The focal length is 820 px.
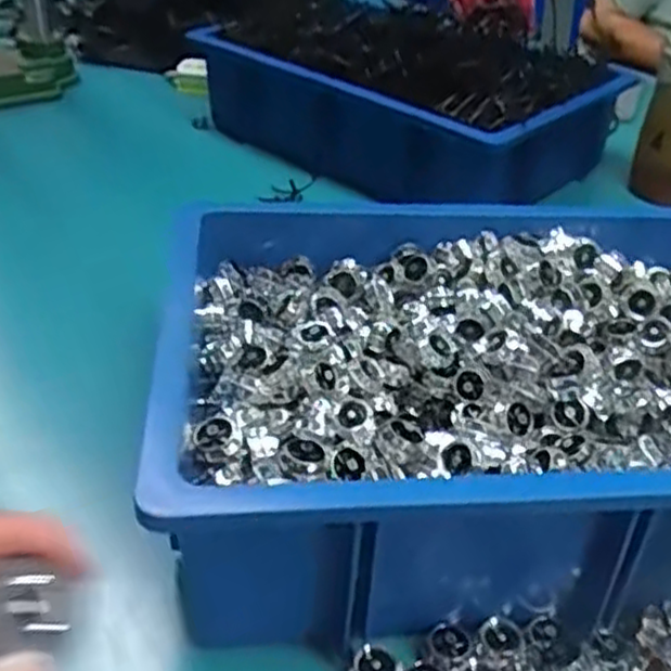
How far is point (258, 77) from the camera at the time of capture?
96.4 centimetres

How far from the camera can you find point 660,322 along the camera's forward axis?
0.524m

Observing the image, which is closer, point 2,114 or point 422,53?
point 422,53

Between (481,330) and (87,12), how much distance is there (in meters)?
1.307

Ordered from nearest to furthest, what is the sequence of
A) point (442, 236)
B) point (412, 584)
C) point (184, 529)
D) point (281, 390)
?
1. point (184, 529)
2. point (412, 584)
3. point (281, 390)
4. point (442, 236)

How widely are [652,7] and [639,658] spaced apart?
1.360m

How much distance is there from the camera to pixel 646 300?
52.7 cm

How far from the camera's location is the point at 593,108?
87.2 centimetres

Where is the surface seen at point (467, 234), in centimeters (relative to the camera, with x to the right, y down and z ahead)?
(9.7, -7.4, 59.5)

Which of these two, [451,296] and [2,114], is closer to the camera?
[451,296]

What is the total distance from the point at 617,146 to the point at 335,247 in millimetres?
628

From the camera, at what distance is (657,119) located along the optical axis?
34.63 inches

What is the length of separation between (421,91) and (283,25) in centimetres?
24.6

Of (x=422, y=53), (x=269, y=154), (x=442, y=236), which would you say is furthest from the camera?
(x=269, y=154)

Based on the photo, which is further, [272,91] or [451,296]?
[272,91]

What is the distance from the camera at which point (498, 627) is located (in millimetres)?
409

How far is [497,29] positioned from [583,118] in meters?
0.181

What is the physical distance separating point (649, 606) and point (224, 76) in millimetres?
775

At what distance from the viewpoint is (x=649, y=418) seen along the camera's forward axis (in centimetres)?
48.5

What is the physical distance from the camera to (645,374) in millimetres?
501

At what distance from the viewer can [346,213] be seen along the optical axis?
0.621 m

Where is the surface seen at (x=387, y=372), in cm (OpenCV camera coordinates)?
(3.4, 2.3, 52.5)

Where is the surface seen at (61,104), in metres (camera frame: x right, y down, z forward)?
(-0.415, -0.351, 1.258)
